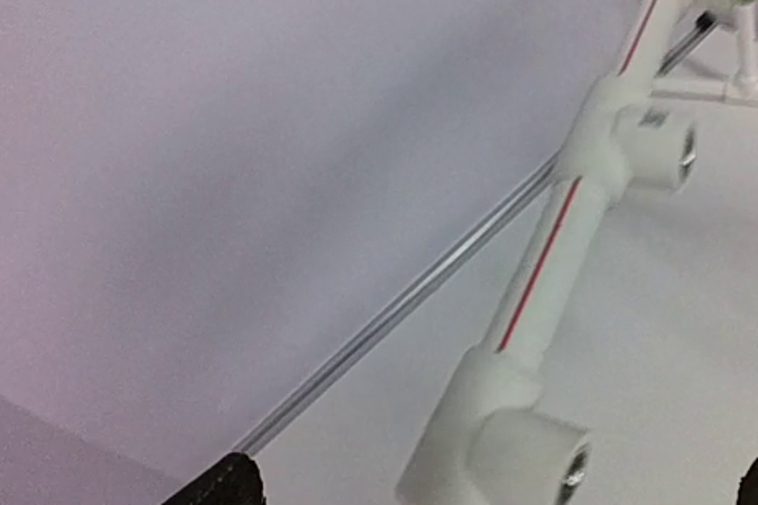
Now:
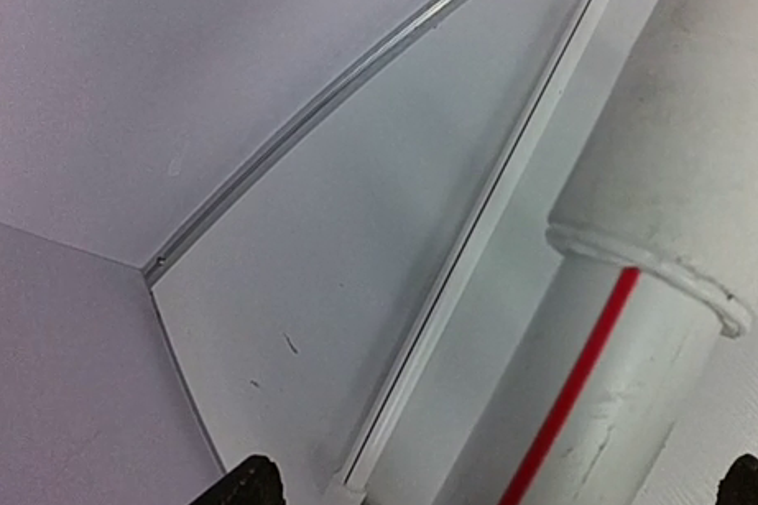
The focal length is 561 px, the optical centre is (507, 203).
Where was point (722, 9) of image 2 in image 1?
[492, 379]
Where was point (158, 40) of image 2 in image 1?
[212, 303]
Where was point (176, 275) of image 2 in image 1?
hidden
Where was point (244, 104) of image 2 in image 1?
[282, 355]
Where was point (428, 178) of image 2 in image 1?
hidden
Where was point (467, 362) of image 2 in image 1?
out of view
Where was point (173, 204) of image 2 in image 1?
[222, 433]
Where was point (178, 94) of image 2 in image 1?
[228, 346]
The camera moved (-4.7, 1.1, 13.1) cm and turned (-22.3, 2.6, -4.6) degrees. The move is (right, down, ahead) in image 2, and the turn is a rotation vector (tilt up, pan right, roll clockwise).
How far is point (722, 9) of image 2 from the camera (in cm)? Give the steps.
Same point in image 1: (492, 379)
Lens distortion: too large to triangulate
Depth ≈ 7.2 cm
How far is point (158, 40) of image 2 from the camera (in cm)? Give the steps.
Same point in image 1: (212, 303)
Lens distortion: too large to triangulate
Depth ≈ 44.0 cm
